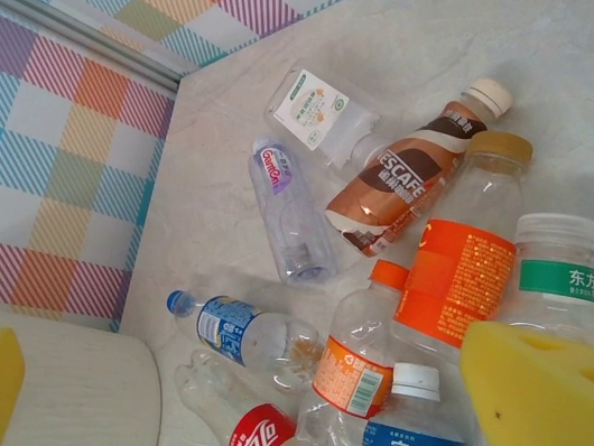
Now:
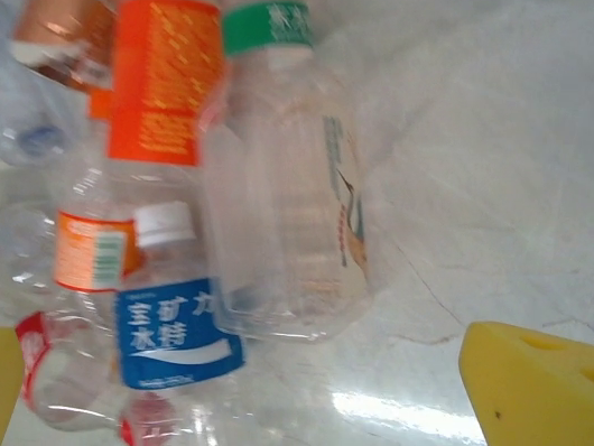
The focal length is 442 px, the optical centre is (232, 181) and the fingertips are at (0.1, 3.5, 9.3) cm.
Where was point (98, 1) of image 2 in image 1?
[406, 204]
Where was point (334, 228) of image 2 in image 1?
out of view
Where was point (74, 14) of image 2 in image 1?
[386, 207]
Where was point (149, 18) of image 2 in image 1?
[465, 243]
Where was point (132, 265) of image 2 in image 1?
[379, 401]
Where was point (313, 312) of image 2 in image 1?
out of view
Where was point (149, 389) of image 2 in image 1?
out of view
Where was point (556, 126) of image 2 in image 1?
out of view
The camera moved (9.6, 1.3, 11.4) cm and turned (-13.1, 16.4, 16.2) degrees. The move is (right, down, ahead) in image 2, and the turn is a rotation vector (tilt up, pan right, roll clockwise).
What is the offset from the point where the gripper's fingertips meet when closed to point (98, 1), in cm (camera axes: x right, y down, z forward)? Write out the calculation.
In image 1: (406, 204)
Lens distortion: small
With the camera's turn undone = (406, 204) rotated by (13.1, -16.4, -16.2) degrees = (260, 74)
Shift in x = 260 - 98 = 162 px
Pixels from centre = 260 - 232 = 28 px
Depth = (focal length * move right - pixels from centre * move ahead) / shift = (442 * 9.6 - 28 * 11.4) / 162 = (4243.2 - 319.2) / 162 = 3924 / 162 = 24.2 cm
Right of the camera: about -7.4 cm
Down from the camera: about -10.0 cm
Offset = (right, down, depth) - fingertips = (-7.4, -10.0, 24.2) - (0.1, 3.5, 9.3) = (-7.5, -13.5, 14.9) cm
Would closing now pinch that exact spot? no
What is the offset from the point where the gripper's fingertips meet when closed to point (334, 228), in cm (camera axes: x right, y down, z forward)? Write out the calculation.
In image 1: out of view, so can't triangulate
Depth: about 16.9 cm
Right of the camera = (x - centre x) * depth / focal length = (334 - 232) * 16.9 / 442 = 3.9 cm
Down from the camera = (y - centre y) * depth / focal length = (228 - 181) * 16.9 / 442 = 1.8 cm
Offset = (right, down, depth) - fingertips = (3.9, 1.8, 16.9) - (0.1, 3.5, 9.3) = (3.8, -1.7, 7.6) cm
Would closing now pinch that exact spot? no
